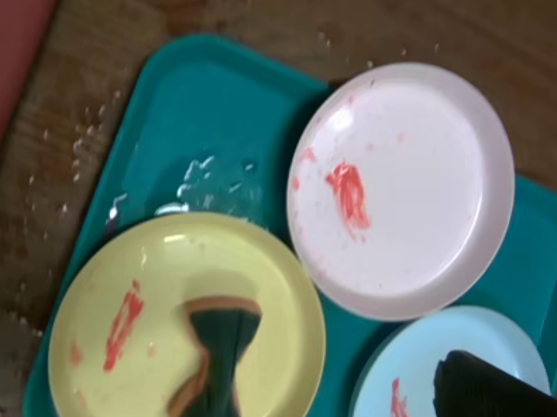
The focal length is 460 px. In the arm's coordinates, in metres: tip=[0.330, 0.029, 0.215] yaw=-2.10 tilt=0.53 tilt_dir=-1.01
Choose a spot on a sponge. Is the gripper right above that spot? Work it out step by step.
Sponge: pixel (224, 317)
Where the gripper would land: (126, 261)
Offset right in the picture ≈ 0.062 m
Offset up in the picture ≈ -0.036 m
Picture right, in the arm's axes = (cos(yaw), sin(yaw)) = (cos(-2.10), sin(-2.10)) = (-0.505, -0.863)
Picture up, in the arm's axes = (-sin(yaw), cos(yaw)) = (0.863, -0.505)
Move = offset right · picture right + offset up · picture up = 0.062 · (-0.505, -0.863) + (-0.036) · (0.863, -0.505) = (-0.062, -0.035) m
Target = tip + move = (0.330, 0.029) + (-0.062, -0.035) = (0.268, -0.006) m
Length of the move = √((-0.062)² + (-0.035)²) = 0.071 m
Lined up (within 0.02 m)? 0.071 ≥ 0.02, so no
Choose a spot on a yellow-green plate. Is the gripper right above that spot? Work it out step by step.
Yellow-green plate: pixel (191, 257)
Where the gripper would land: (126, 261)
Offset right in the picture ≈ 0.044 m
Offset up in the picture ≈ 0.002 m
Picture right, in the arm's axes = (cos(yaw), sin(yaw)) = (cos(-2.10), sin(-2.10)) = (-0.505, -0.863)
Picture up, in the arm's axes = (-sin(yaw), cos(yaw)) = (0.863, -0.505)
Move = offset right · picture right + offset up · picture up = 0.044 · (-0.505, -0.863) + 0.002 · (0.863, -0.505) = (-0.020, -0.039) m
Target = tip + move = (0.330, 0.029) + (-0.020, -0.039) = (0.310, -0.010) m
Length of the move = √((-0.020)² + (-0.039)²) = 0.044 m
Lined up (within 0.02 m)? 0.044 ≥ 0.02, so no
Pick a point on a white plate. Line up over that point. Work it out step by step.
White plate: pixel (404, 137)
Where the gripper would land: (126, 261)
Offset right in the picture ≈ 0.205 m
Offset up in the picture ≈ 0.092 m
Picture right, in the arm's axes = (cos(yaw), sin(yaw)) = (cos(-2.10), sin(-2.10)) = (-0.505, -0.863)
Picture up, in the arm's axes = (-sin(yaw), cos(yaw)) = (0.863, -0.505)
Move = offset right · picture right + offset up · picture up = 0.205 · (-0.505, -0.863) + 0.092 · (0.863, -0.505) = (-0.024, -0.223) m
Target = tip + move = (0.330, 0.029) + (-0.024, -0.223) = (0.306, -0.194) m
Length of the move = √((-0.024)² + (-0.223)²) = 0.224 m
Already lined up (within 0.02 m)? 0.224 ≥ 0.02, so no
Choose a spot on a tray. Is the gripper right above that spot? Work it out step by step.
Tray: pixel (222, 107)
Where the gripper would land: (126, 261)
Offset right in the picture ≈ 0.065 m
Offset up in the picture ≈ 0.107 m
Picture right, in the arm's axes = (cos(yaw), sin(yaw)) = (cos(-2.10), sin(-2.10)) = (-0.505, -0.863)
Picture up, in the arm's axes = (-sin(yaw), cos(yaw)) = (0.863, -0.505)
Move = offset right · picture right + offset up · picture up = 0.065 · (-0.505, -0.863) + 0.107 · (0.863, -0.505) = (0.060, -0.110) m
Target = tip + move = (0.330, 0.029) + (0.060, -0.110) = (0.390, -0.081) m
Length of the move = √(0.060² + (-0.110)²) = 0.125 m
Lined up (within 0.02 m)? 0.125 ≥ 0.02, so no
